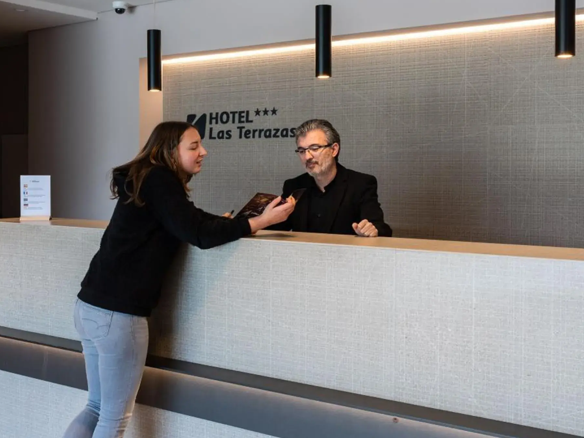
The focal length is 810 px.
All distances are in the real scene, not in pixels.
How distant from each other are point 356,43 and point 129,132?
2.15m

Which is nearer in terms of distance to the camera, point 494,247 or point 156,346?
point 494,247

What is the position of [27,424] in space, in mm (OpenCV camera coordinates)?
(-1281, 1000, 3839)

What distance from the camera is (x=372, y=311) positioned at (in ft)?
9.03

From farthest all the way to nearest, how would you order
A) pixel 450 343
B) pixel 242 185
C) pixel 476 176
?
1. pixel 242 185
2. pixel 476 176
3. pixel 450 343

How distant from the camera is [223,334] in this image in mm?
3134

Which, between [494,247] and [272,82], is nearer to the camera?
[494,247]

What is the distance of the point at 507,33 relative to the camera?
4.89 meters

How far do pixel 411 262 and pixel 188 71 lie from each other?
404 centimetres

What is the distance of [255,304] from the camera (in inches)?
119

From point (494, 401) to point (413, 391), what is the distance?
0.27m

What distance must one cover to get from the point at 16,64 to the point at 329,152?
592 cm

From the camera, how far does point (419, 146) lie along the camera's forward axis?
5.22 metres

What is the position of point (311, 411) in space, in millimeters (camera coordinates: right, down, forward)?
(64, 653, 2760)

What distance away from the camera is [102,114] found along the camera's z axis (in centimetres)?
677

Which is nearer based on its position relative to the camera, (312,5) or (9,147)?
(312,5)

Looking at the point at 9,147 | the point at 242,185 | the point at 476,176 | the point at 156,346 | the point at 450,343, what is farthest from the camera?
the point at 9,147

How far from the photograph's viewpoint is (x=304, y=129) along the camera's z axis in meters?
3.87

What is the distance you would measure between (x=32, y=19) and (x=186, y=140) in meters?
4.35

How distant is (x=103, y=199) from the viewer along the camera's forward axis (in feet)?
22.2

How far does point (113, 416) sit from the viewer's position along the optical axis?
3015mm

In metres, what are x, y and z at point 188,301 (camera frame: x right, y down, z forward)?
(-0.42, 0.33, 3.23)

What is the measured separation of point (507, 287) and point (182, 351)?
4.54 feet
